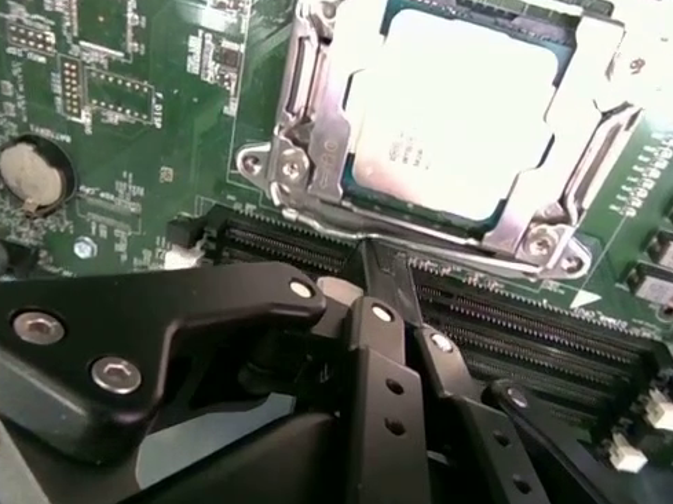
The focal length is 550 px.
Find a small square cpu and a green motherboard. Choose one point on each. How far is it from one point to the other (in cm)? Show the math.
Small square cpu: pixel (465, 119), depth ~ 13.0 cm
Green motherboard: pixel (88, 70), depth ~ 15.0 cm
Difference in the image plane ~ 10.2 cm
Depth difference = 15.0 - 13.0 = 2.0 cm
Straight-line distance = sqrt(difference in the image plane**2 + depth difference**2) = sqrt(10.2**2 + 2.0**2) = 10.4 cm
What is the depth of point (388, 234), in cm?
15.6
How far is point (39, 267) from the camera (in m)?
0.194
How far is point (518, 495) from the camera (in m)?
0.083
